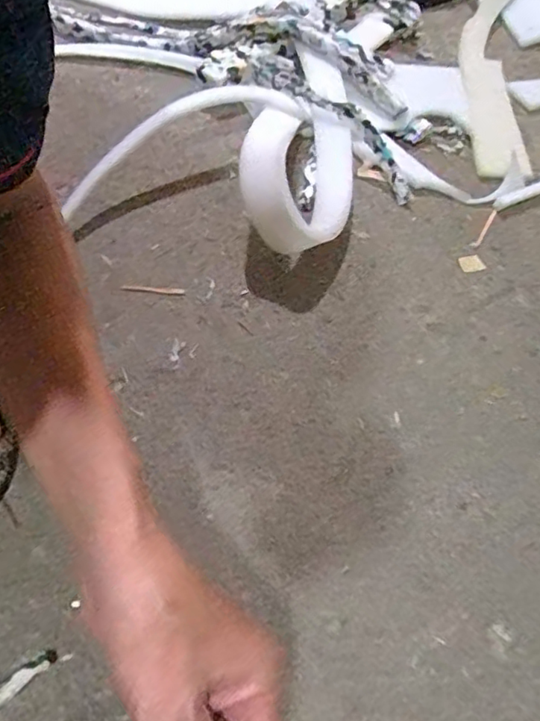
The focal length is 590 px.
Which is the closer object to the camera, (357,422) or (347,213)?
(357,422)

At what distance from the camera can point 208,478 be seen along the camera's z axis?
0.437 meters

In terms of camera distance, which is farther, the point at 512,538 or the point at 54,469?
the point at 512,538

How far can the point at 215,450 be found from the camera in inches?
17.58

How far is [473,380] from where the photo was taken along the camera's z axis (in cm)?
48.9

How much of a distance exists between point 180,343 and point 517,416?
278 mm

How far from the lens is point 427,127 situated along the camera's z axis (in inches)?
24.24

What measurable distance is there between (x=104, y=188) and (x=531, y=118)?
19.00 inches

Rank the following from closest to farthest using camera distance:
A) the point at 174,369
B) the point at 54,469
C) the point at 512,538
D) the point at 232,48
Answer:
the point at 54,469 → the point at 512,538 → the point at 174,369 → the point at 232,48

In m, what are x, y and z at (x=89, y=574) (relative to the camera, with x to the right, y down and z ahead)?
(-0.081, 0.095, 0.272)

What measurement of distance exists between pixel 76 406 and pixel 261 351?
221 millimetres

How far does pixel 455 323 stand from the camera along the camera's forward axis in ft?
1.693

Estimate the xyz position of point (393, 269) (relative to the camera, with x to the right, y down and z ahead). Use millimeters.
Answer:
(114, -86, 544)

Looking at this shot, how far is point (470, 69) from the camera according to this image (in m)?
0.723

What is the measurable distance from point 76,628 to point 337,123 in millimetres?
489

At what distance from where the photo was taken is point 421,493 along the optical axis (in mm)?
439

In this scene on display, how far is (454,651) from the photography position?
0.389 metres

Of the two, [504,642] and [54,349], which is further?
[504,642]

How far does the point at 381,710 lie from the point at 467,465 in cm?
17.1

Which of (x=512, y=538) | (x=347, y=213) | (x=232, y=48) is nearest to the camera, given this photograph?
(x=512, y=538)

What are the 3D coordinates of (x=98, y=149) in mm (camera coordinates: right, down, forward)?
(-195, -239, 647)

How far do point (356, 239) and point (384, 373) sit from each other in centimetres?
14.5

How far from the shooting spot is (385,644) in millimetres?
388
